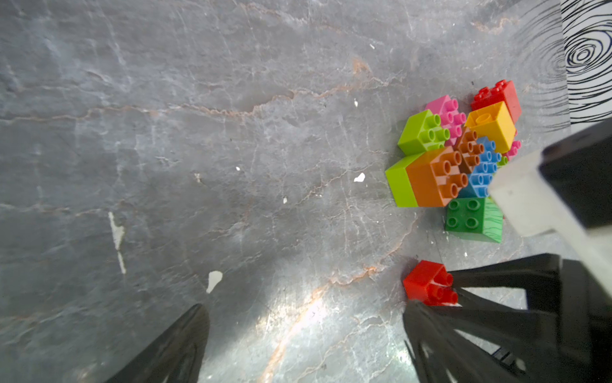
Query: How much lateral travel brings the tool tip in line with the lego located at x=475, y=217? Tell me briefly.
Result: 15.7 centimeters right.
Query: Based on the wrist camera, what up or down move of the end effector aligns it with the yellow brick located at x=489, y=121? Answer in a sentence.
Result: Shift 4.7 centimeters up to line up.
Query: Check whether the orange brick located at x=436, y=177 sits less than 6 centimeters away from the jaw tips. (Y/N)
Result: N.
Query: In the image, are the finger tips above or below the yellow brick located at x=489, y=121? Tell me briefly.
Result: The finger tips appear below the yellow brick located at x=489, y=121 in the image.
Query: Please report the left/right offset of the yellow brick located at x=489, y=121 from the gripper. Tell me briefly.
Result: Maybe 19.9 centimeters right.
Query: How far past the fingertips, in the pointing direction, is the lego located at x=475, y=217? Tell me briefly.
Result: Approx. 10.3 centimeters.
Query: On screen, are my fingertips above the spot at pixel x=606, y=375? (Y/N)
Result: Y.
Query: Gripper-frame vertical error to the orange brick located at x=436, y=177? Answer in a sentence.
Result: You'd move 3.0 centimeters up.
